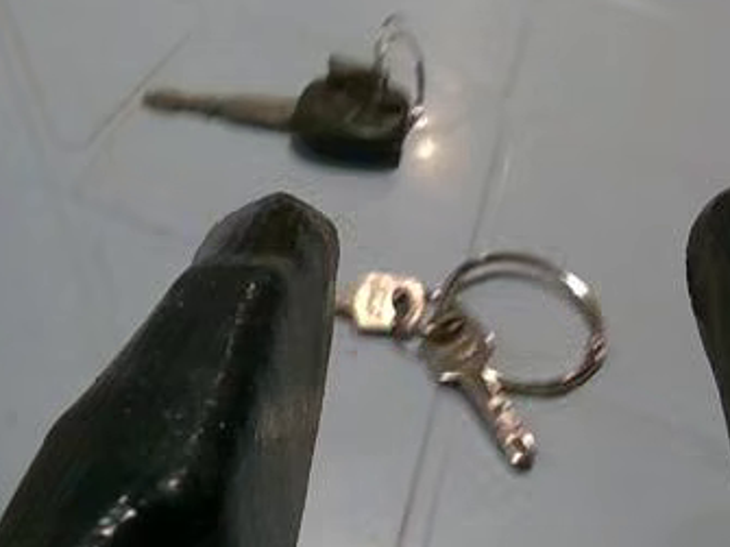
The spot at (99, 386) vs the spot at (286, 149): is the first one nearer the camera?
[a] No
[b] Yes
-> [b]
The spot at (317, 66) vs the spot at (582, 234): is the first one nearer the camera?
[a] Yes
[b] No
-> [b]
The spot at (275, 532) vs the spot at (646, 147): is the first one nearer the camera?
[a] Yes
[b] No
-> [a]
